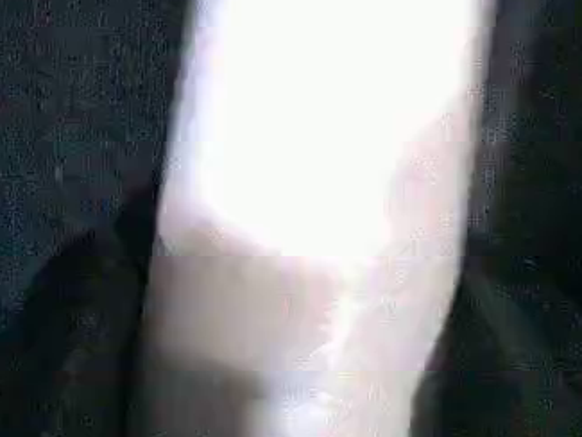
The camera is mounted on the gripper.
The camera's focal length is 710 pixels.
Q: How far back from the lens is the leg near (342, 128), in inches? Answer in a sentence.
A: I'd estimate 3.3 inches.
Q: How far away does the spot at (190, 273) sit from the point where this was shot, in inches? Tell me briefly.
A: 3.4 inches.
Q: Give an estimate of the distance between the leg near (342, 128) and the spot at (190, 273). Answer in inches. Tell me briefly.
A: Roughly 1.0 inches in a straight line.
